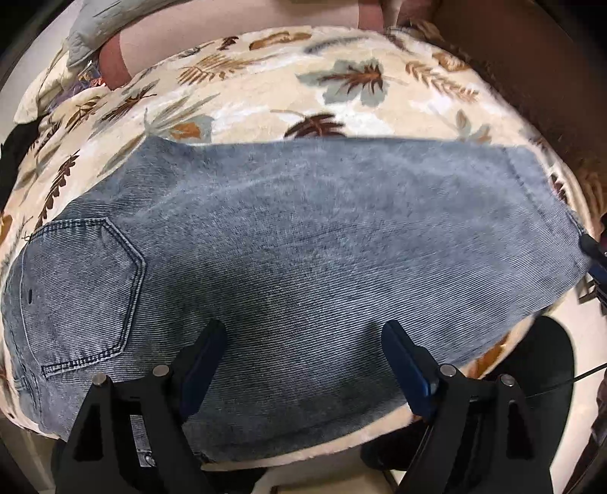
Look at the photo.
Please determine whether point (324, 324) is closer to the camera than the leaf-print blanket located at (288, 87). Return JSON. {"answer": true}
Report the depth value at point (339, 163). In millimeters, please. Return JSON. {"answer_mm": 149}
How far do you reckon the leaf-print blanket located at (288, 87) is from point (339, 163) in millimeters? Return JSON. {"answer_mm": 160}
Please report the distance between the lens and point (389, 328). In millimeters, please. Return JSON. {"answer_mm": 102}
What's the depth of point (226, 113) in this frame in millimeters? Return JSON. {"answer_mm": 204}
